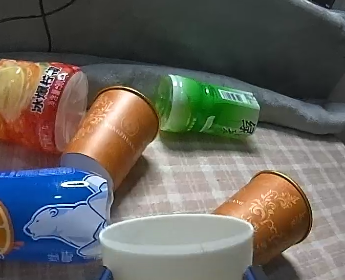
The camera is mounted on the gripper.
Pixel (x=4, y=241) lies at roughly 15.0 cm from the camera.
Comparing how far the orange-red cup at (x=28, y=104) and pixel (x=255, y=162) are from the camera, the nearer is the orange-red cup at (x=28, y=104).
As far as I can tell, the green cup at (x=209, y=109) is 32.8 cm from the camera.
